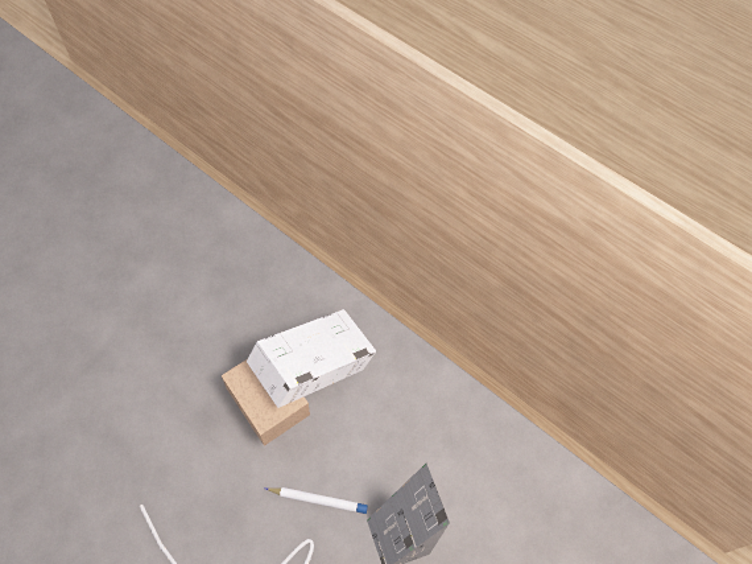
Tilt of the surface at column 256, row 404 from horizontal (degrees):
0 deg
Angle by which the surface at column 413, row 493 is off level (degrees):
75 deg
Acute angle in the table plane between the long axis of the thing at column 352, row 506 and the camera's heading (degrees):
84 deg
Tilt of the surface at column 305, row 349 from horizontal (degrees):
28 deg
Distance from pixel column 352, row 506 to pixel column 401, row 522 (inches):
4 in
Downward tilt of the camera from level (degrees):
64 deg
